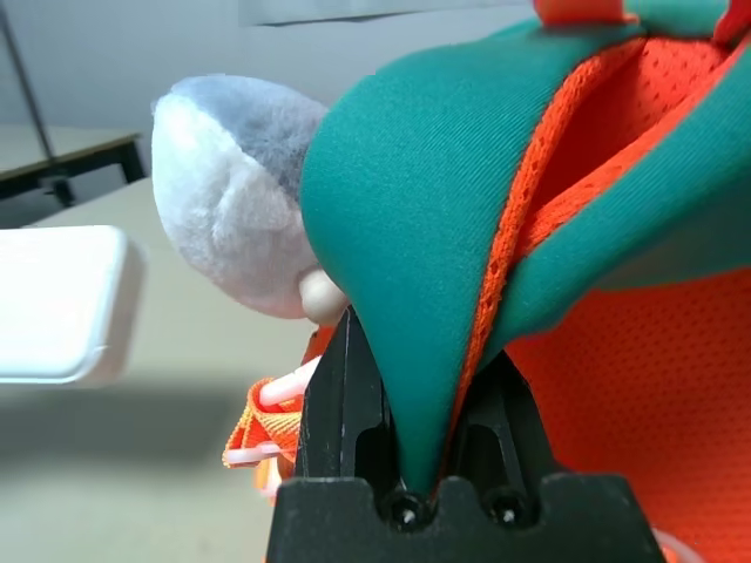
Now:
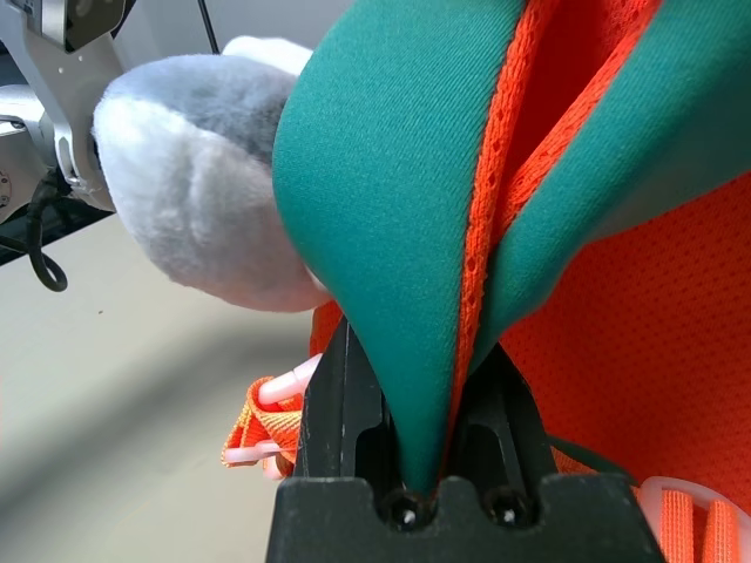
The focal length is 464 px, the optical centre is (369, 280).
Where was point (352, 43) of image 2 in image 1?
moved
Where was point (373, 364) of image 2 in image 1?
on the gripper
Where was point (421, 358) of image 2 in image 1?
moved
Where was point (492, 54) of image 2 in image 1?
moved
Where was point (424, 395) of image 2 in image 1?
moved
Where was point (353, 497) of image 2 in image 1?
on the gripper
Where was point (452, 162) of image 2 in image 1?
moved
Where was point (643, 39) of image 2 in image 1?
moved
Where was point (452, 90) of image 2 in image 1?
moved
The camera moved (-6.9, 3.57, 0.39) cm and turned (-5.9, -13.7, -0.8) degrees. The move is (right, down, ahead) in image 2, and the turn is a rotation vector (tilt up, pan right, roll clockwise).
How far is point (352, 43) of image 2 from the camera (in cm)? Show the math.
Same point in image 1: it moved, so can't triangulate
Depth ~ 7.6 cm
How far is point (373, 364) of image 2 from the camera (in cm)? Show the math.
Same point in image 1: it moves with the camera, so can't triangulate
Depth ~ 8.2 cm
